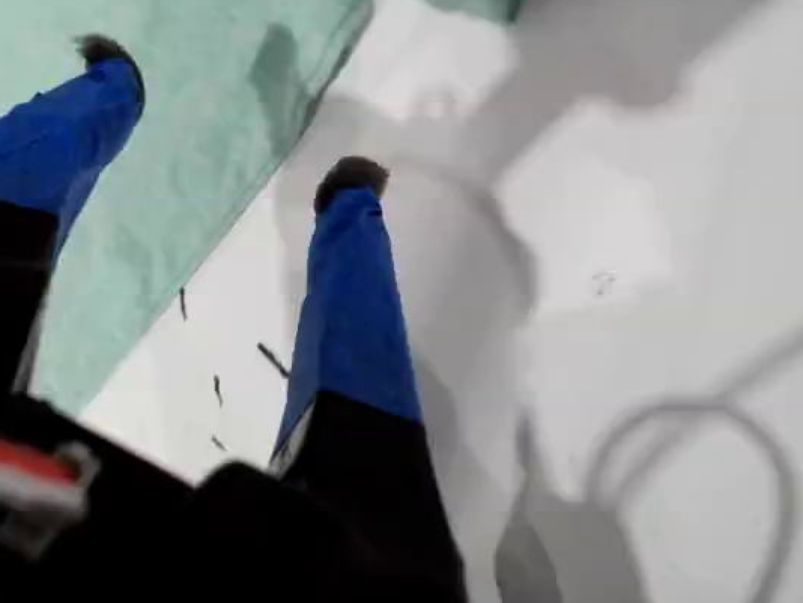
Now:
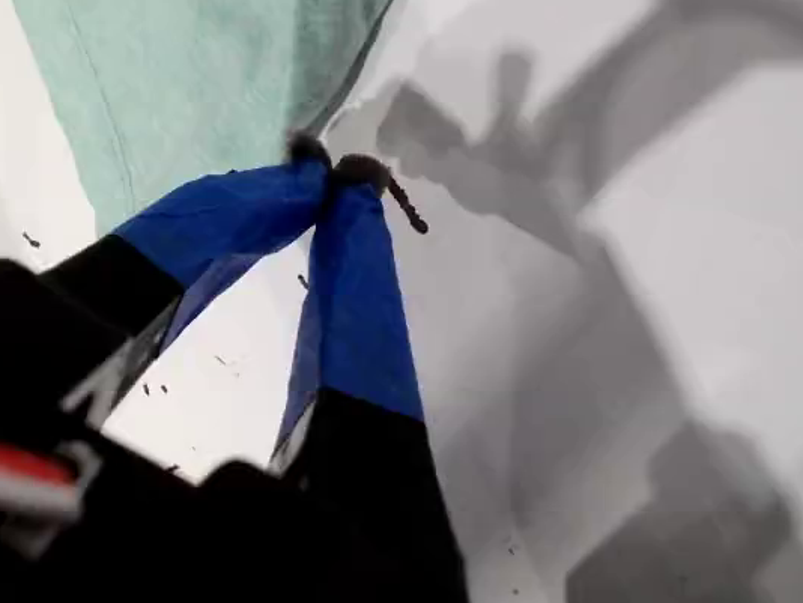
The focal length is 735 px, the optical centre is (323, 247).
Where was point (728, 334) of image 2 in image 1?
[503, 397]
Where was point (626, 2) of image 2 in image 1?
[396, 223]
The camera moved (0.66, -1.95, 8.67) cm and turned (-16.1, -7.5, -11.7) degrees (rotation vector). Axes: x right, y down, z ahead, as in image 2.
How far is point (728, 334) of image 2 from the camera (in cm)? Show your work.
Match in image 1: (503, 397)
Lens distortion: small
Corrected for the turn = (503, 397) rotated by (16.1, 7.5, 11.7) degrees = (589, 235)
Parallax in x = 589 − 728 = -139 px
Pixels from centre = 589 − 323 = 266 px
Depth = (focal length × move right − pixels from centre × move ahead) ÷ parallax = (735 × 0.66 − 266 × 8.67) ÷ (-139) = (485.1 − 2306.22) ÷ (-139) = -1821.12 ÷ (-139) = 13.1 cm
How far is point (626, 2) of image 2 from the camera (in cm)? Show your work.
Match in image 1: (396, 223)
Lens distortion: small
Corrected for the turn = (396, 223) rotated by (16.1, 7.5, 11.7) degrees = (527, 34)
Parallax in x = 527 − 626 = -99 px
Pixels from centre = 527 − 323 = 204 px
Depth = (focal length × move right − pixels from centre × move ahead) ÷ parallax = (735 × 0.66 − 204 × 8.67) ÷ (-99) = (485.1 − 1768.68) ÷ (-99) = -1283.58 ÷ (-99) = 13.0 cm
